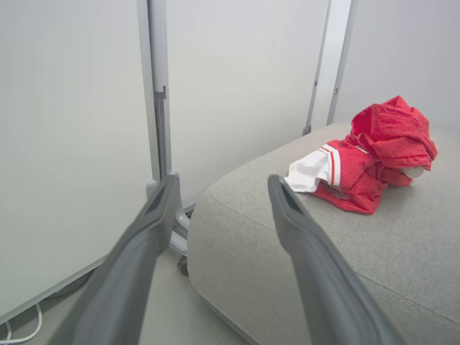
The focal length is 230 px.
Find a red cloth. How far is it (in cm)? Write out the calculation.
Pixel: (389, 133)
Edges: (321, 197), (425, 117)
Apparent span = √((425 − 321)² + (197 − 117)²) = 131 px
Real span ≈ 19.9 cm
Depth = focal length × real span ÷ apparent span = 230 × 19.9 ÷ 131 = 34.9 cm
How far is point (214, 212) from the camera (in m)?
0.43
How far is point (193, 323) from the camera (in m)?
0.55
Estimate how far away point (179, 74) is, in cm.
65.1
